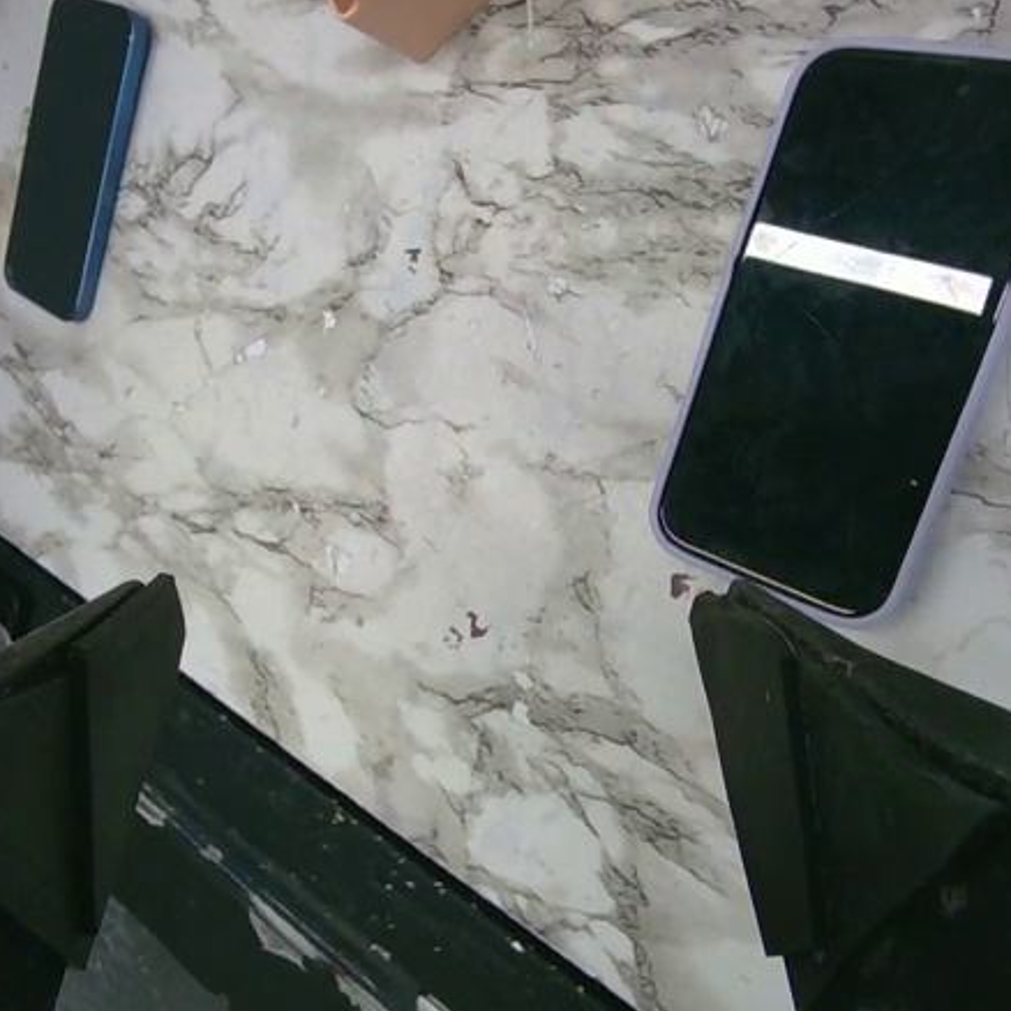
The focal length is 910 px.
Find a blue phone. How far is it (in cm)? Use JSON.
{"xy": [93, 58], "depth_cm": 41.4}
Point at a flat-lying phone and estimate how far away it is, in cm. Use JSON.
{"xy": [919, 165], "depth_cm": 23.0}
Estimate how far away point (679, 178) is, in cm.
27.8
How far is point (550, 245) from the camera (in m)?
0.303
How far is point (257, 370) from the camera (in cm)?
37.9
